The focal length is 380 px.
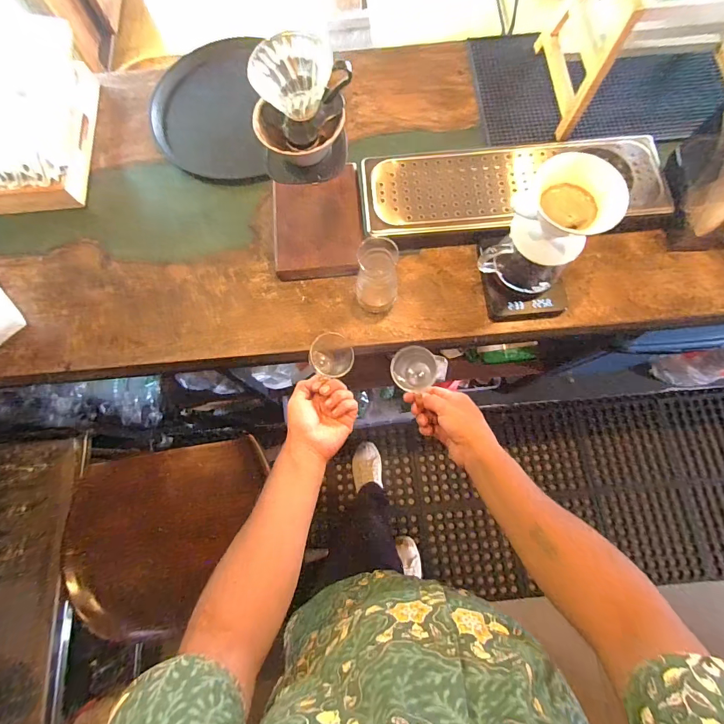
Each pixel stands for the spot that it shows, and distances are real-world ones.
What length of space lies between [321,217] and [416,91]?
0.348 m

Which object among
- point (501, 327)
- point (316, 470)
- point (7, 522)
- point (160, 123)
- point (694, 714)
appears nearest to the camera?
point (694, 714)

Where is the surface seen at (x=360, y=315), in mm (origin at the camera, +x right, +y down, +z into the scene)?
(-3, -82, 672)

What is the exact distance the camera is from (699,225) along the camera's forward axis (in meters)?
0.658

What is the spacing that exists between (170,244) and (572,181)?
0.678 metres

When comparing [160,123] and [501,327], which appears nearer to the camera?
[501,327]

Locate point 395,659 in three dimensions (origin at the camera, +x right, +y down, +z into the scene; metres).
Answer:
(0.028, 0.247, 0.318)

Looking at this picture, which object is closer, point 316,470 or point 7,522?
point 316,470

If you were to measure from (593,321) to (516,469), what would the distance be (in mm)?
348

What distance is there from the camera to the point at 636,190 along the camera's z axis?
680 millimetres

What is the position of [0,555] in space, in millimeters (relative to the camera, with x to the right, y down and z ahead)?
(-889, 475, 940)

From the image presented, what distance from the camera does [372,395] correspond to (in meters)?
1.238

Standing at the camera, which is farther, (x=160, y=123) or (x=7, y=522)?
(x=7, y=522)

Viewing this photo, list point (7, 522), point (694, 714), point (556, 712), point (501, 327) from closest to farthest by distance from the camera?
point (694, 714), point (556, 712), point (501, 327), point (7, 522)

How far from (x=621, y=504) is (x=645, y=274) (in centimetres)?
113.9

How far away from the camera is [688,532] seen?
1.447 metres

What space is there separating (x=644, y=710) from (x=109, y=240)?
3.209 feet

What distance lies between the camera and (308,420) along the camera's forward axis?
21.20 inches

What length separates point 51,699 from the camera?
0.927m

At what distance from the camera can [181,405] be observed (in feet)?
4.585

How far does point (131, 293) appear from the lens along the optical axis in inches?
27.93

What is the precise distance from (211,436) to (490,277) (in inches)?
49.16

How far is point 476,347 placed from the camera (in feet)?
3.443
